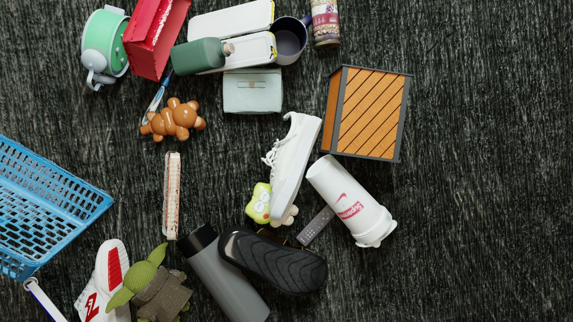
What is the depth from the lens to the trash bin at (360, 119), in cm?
85.6
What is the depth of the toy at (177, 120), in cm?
87.3
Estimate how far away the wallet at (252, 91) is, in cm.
88.2
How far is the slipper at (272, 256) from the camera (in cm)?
89.0
